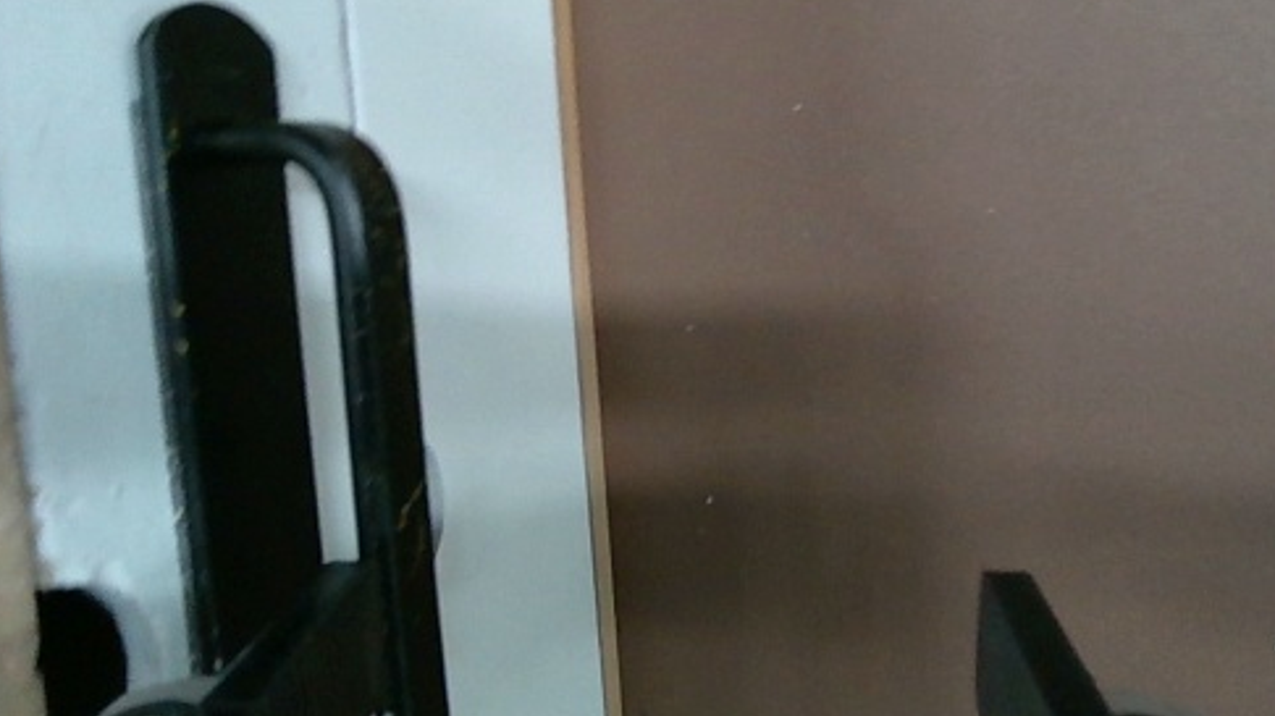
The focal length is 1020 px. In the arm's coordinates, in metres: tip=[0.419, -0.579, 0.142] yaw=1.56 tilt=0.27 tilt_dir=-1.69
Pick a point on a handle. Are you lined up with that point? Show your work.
Handle: pixel (384, 394)
Spot straight below the gripper: (843, 418)
Error right in the image ≈ -0.047 m
Error up in the image ≈ 0.038 m
Image right, in the arm's axes = (cos(yaw), sin(yaw)) = (cos(1.56), sin(1.56)) = (0.011, 1.000)
Image up, in the arm's axes = (-sin(yaw), cos(yaw)) = (-1.000, 0.011)
Move = error right * image right + error up * image up = -0.047 * (0.011, 1.000) + 0.038 * (-1.000, 0.011) = (-0.039, -0.047) m
New position = tip + move = (0.419, -0.579) + (-0.039, -0.047) = (0.380, -0.626) m
Length of the move = sqrt((-0.039)^2 + (-0.047)^2) = 0.061 m
Lined up (within 0.02 m)? 0.061 >= 0.02, so no
